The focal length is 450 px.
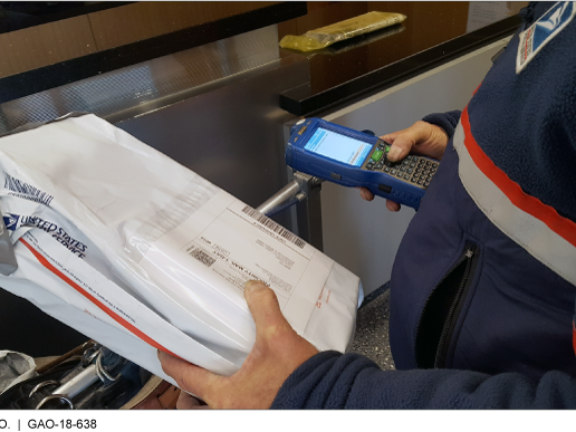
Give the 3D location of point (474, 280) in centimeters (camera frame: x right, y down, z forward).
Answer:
(18, 6, 43)

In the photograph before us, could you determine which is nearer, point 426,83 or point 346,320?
point 346,320

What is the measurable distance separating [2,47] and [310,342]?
67 cm

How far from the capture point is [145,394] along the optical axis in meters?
0.62

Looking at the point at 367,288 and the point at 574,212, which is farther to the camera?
the point at 367,288

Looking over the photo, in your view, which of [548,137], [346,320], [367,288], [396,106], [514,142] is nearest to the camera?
[548,137]

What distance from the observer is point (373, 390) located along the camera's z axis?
33 centimetres

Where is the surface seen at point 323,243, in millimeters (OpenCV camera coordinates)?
(82, 65, 1034)

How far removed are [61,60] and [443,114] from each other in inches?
22.7

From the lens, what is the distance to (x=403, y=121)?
39.6 inches

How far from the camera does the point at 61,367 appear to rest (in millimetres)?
651

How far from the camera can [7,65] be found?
65cm

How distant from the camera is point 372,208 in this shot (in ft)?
3.60

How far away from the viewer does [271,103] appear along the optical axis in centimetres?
86

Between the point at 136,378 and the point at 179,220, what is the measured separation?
32cm

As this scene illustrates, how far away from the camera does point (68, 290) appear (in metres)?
0.42

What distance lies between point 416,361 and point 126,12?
30.7 inches

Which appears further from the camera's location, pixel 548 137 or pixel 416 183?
pixel 416 183

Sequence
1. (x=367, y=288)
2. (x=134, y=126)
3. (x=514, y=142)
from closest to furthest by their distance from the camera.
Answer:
(x=514, y=142) → (x=134, y=126) → (x=367, y=288)

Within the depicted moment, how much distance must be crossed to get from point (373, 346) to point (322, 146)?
2.30 feet

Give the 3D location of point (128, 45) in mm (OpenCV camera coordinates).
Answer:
(-244, -262, 690)

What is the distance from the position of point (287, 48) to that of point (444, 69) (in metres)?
0.37

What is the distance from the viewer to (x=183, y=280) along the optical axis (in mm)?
409
